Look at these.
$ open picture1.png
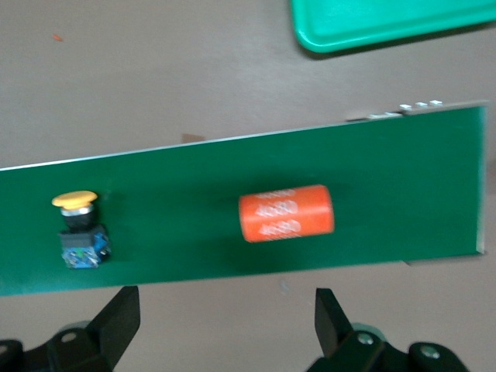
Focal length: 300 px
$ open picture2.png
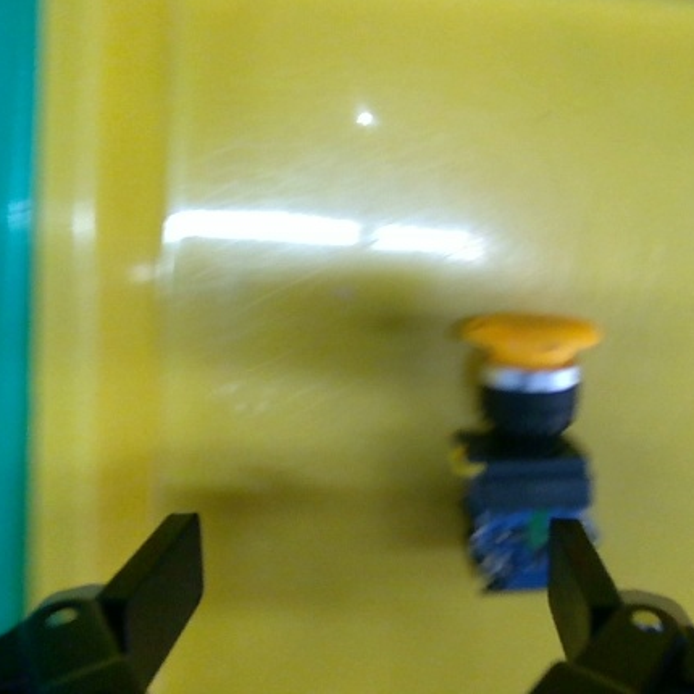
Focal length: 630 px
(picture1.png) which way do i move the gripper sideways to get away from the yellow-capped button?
Right

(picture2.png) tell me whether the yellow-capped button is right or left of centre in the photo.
Right

